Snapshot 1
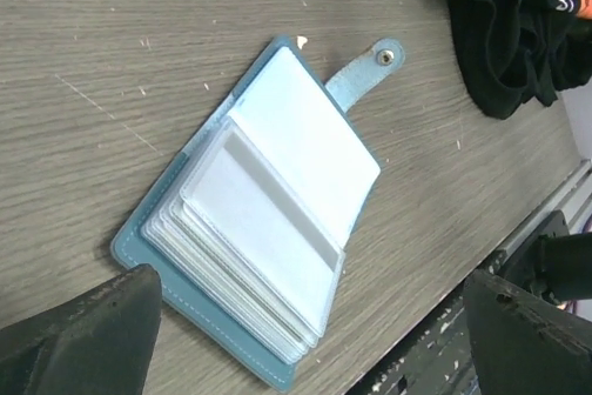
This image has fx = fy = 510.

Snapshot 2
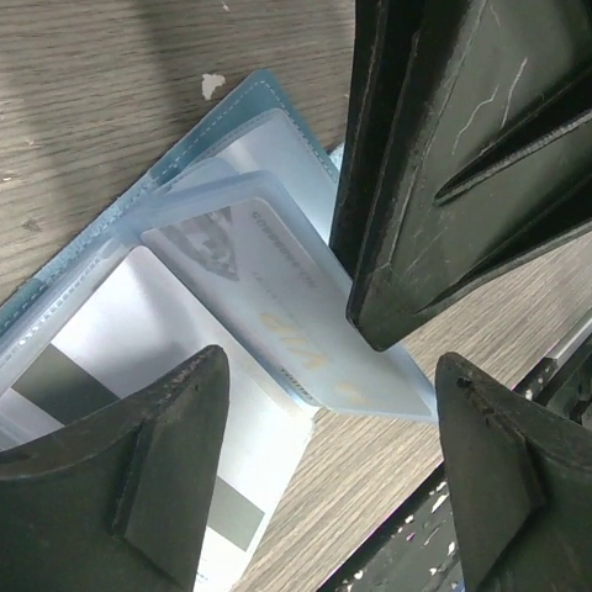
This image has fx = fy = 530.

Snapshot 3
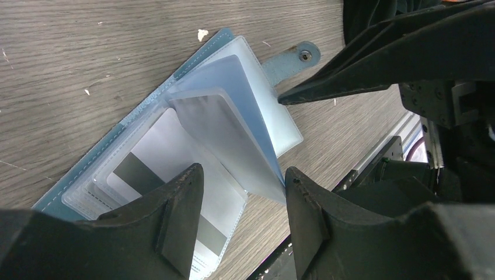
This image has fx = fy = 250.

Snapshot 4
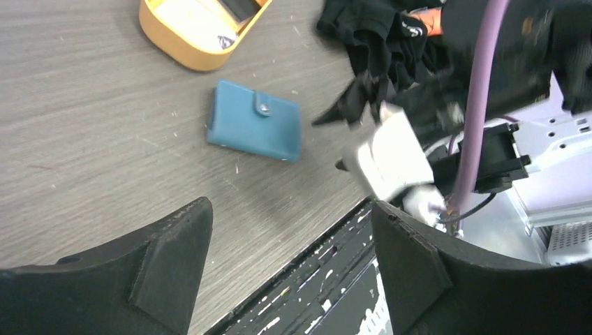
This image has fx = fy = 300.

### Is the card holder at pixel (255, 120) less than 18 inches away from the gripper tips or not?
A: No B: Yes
B

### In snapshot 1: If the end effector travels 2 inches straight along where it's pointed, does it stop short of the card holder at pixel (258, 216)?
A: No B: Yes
B

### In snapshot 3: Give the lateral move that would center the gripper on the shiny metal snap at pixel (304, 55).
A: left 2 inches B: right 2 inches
B

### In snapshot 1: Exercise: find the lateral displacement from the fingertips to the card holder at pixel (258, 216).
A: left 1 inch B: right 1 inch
A

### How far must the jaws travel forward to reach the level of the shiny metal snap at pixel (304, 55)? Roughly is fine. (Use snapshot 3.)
3 inches

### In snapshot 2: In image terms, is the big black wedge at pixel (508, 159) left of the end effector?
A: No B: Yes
A

